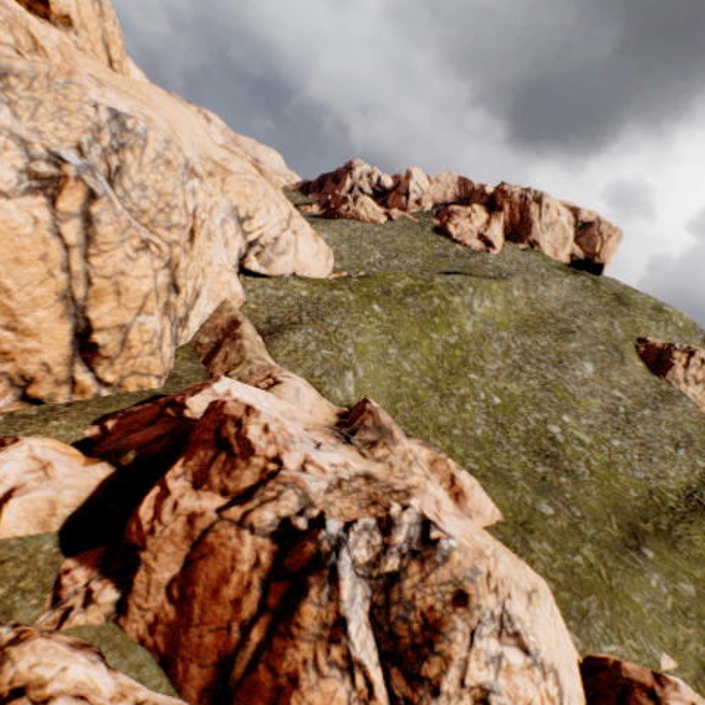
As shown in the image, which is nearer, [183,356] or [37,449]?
[37,449]

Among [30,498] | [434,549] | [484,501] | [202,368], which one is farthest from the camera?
[202,368]

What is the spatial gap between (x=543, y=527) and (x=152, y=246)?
28.1 metres

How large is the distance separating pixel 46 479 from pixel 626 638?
2720 cm

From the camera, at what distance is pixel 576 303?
242ft

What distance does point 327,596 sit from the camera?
13.8 m

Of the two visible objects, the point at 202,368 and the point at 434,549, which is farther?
the point at 202,368

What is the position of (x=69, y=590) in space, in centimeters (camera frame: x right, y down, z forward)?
(-936, 794, 1561)

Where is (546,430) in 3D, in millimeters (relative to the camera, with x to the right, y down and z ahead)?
(17543, 7060, 41396)

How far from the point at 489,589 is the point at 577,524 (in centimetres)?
1853

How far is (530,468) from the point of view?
115ft

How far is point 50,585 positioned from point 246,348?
1874 cm

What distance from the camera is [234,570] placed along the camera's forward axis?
15.0 m

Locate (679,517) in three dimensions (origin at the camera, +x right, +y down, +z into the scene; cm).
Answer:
(2398, 1209, 3296)

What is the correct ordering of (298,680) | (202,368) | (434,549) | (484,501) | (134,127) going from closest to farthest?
(298,680), (434,549), (134,127), (484,501), (202,368)

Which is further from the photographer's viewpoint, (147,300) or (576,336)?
(576,336)

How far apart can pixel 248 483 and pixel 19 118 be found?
60.0 ft

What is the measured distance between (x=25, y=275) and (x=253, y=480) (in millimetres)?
13937

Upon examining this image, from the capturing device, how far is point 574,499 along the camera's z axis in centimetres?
3244

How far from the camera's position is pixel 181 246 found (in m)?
28.1

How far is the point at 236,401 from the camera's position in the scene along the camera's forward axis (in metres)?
20.1

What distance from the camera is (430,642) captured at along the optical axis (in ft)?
44.9

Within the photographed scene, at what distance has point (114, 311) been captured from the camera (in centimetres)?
2505
